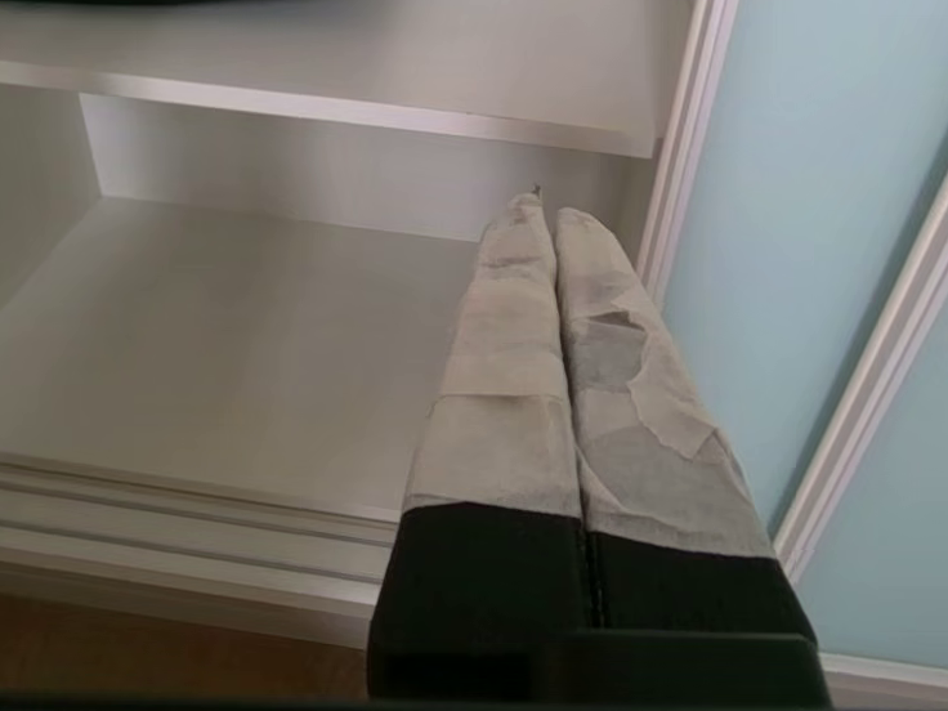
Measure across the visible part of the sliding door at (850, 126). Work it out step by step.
True size ≈ 14.4 cm
Opposite edges: (722, 67), (940, 169)
Size in pixels = sqrt((940 - 722)^2 + (169 - 67)^2) = 241 px
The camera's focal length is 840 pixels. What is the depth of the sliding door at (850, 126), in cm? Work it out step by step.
Depth = focal length * true size / size in pixels = 840 * 14.4 / 241 = 50.2 cm
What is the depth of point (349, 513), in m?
0.834
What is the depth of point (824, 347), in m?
0.581
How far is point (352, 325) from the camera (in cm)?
102.5
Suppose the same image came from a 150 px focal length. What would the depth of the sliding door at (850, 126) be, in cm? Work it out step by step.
Depth = focal length * true size / size in pixels = 150 * 14.4 / 241 = 9.0 cm
